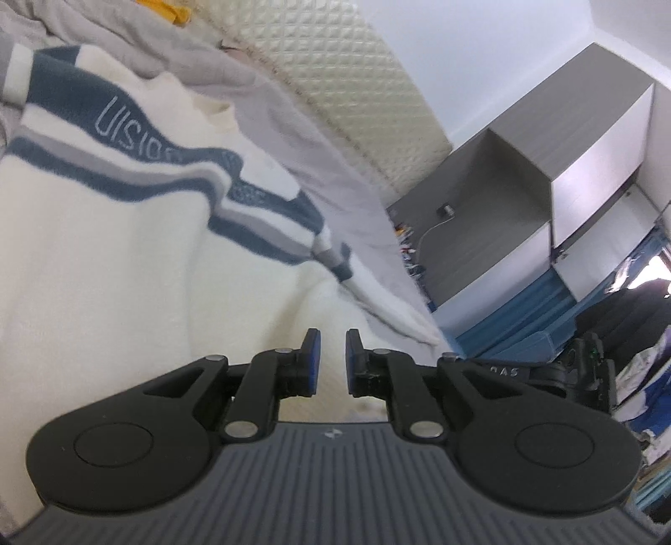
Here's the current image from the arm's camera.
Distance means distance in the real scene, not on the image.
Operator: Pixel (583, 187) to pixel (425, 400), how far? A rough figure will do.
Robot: 1724 millimeters
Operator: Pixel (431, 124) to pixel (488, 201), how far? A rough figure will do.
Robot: 570 millimeters
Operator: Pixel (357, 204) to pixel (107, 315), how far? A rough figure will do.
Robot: 882 millimeters
